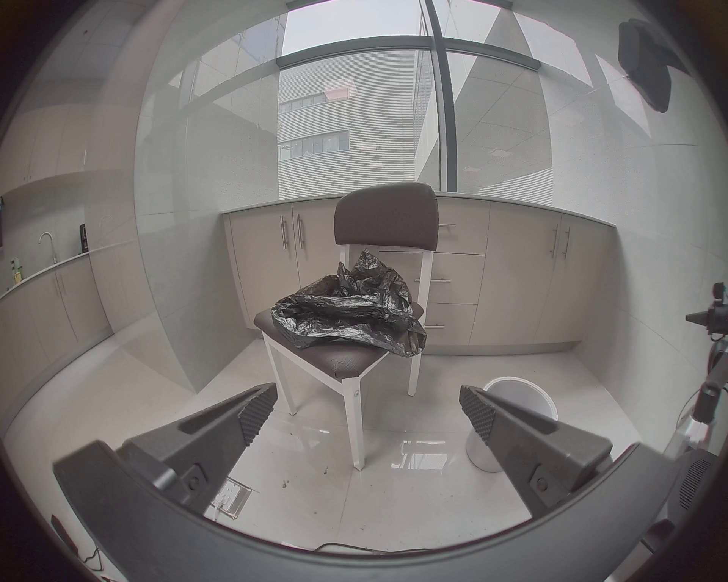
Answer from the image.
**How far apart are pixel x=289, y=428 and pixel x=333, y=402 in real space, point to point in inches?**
Approx. 8 inches

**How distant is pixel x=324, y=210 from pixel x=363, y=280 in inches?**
Approx. 16 inches

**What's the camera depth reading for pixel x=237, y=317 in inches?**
Approx. 39 inches

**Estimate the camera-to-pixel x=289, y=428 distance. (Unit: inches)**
Approx. 24 inches

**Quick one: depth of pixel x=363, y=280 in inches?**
Approx. 22 inches

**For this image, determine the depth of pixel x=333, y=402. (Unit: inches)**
Approx. 29 inches

